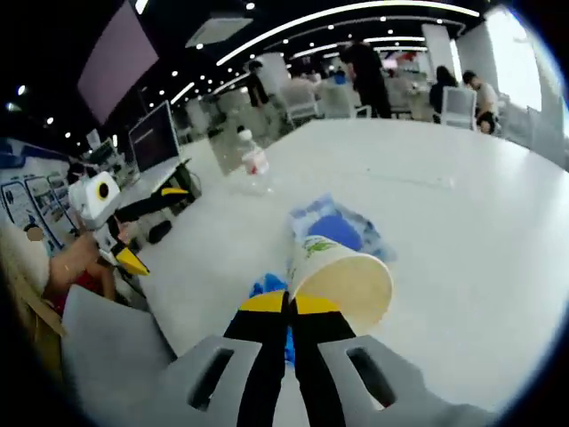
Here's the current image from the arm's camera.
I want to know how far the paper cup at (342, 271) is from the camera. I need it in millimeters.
Maybe 101 millimeters.
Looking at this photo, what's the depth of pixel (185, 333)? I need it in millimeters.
Somewhere near 234 millimeters.
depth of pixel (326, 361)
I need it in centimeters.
I'd estimate 5 centimeters.
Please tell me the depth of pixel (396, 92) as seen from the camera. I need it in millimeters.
It's 2095 millimeters away.
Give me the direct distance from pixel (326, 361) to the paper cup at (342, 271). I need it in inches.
It's about 2 inches.
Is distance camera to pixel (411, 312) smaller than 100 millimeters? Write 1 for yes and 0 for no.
0
